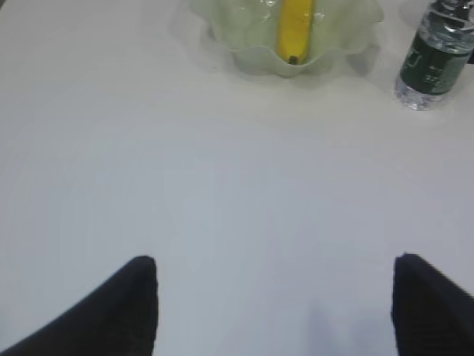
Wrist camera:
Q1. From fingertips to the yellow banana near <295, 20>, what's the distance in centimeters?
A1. 44.1cm in a straight line.

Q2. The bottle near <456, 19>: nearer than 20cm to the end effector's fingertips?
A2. No

